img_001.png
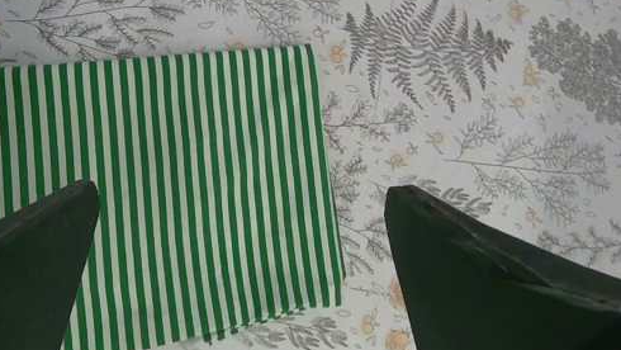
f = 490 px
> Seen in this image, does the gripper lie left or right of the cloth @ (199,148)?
Right.
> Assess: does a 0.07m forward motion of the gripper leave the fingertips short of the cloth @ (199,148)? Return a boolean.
True
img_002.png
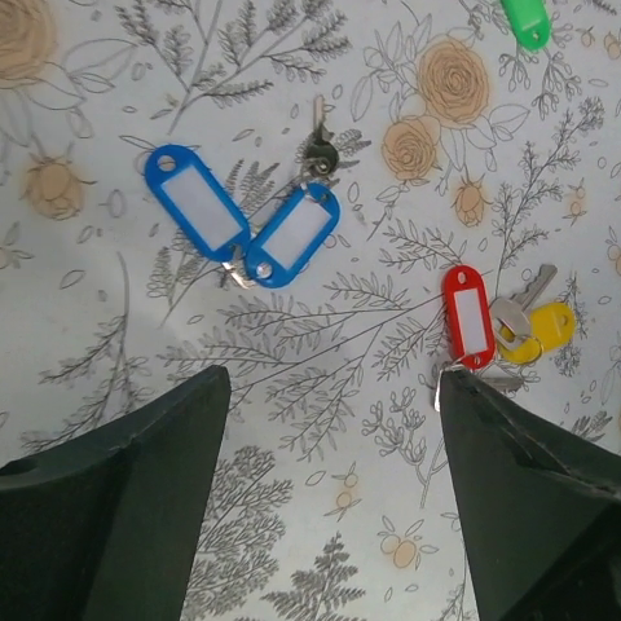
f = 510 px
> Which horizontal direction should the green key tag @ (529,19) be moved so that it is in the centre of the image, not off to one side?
Left.
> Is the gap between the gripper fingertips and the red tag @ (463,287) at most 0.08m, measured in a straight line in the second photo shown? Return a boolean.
False
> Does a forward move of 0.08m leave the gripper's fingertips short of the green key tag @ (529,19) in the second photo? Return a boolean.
True
